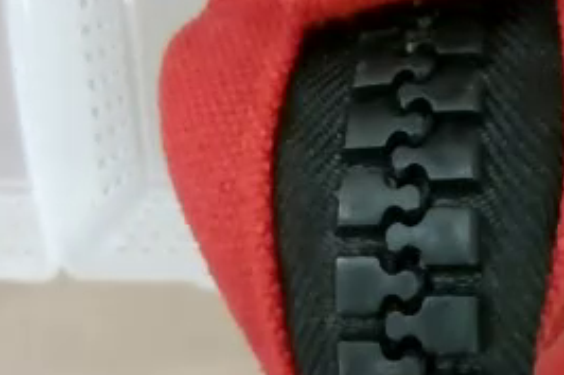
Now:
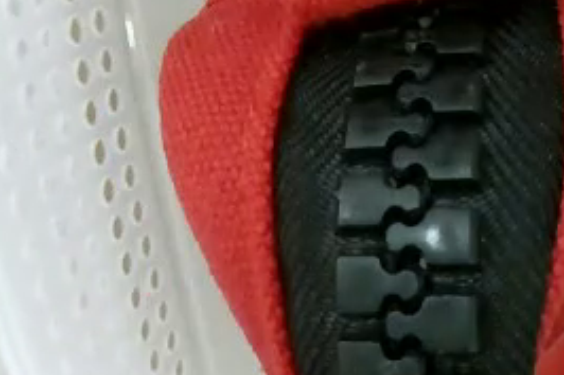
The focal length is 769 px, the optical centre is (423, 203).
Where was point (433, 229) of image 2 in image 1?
moved
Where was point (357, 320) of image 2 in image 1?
on the gripper
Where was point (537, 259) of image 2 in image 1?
on the gripper
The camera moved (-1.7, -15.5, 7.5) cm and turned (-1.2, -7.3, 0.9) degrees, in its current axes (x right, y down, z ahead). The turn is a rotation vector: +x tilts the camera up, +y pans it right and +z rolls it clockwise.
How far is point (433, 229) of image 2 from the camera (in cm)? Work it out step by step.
Same point in image 1: it moved, so can't triangulate
Depth ≈ 6.7 cm
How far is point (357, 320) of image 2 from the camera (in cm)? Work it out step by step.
Same point in image 1: it moves with the camera, so can't triangulate
Depth ≈ 6.8 cm
